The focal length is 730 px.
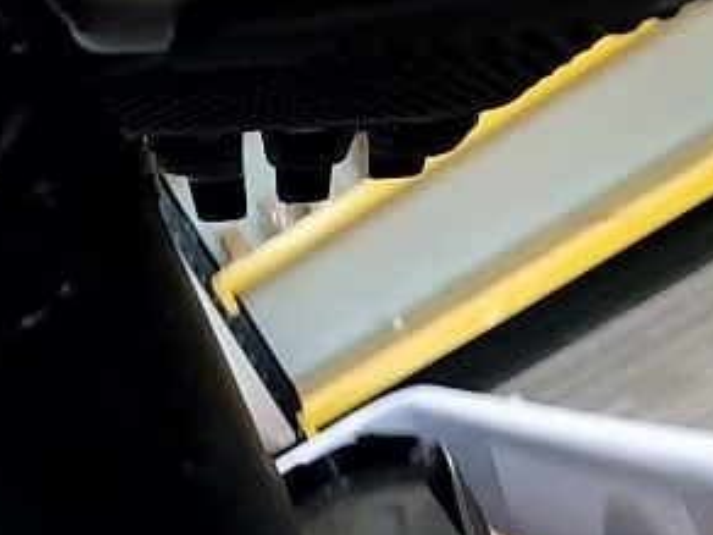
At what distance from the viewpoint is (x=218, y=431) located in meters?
0.062

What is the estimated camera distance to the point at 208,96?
63 millimetres

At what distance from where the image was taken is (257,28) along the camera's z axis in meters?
0.054

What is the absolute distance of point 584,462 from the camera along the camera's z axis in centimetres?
23.0

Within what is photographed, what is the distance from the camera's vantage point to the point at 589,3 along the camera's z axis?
58mm
